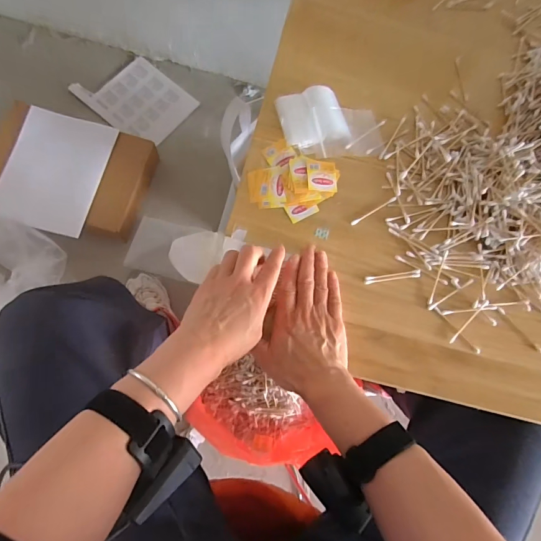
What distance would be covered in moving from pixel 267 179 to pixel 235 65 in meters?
0.805

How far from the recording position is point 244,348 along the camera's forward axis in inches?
14.22

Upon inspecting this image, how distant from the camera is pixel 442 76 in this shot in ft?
1.775

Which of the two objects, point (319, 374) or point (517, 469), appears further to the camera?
point (517, 469)

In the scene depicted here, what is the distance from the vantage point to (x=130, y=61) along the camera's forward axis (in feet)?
3.764

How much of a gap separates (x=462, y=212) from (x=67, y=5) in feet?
4.158

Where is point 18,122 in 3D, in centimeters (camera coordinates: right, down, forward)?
(-70.1, -41.3, 100.7)

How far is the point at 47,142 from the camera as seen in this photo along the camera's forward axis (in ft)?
3.037

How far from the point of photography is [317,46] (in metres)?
0.529

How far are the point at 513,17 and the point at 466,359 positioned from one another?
20.68 inches

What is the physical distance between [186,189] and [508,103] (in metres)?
0.749

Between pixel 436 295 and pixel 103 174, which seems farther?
pixel 103 174

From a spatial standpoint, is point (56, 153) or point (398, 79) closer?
point (398, 79)

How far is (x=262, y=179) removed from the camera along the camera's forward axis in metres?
0.474

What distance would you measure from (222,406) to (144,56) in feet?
3.505

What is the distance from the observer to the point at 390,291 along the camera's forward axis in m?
0.469

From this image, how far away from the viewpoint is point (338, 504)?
0.339 meters

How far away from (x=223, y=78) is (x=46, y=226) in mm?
679

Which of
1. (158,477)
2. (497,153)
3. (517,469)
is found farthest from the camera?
(497,153)

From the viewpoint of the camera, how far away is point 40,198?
91.3 cm

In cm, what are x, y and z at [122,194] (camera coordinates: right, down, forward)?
(-39.2, -20.1, 96.2)

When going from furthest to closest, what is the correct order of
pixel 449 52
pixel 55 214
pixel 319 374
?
pixel 55 214 → pixel 449 52 → pixel 319 374

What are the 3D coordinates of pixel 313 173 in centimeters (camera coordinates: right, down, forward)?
(5.5, -12.7, 48.0)
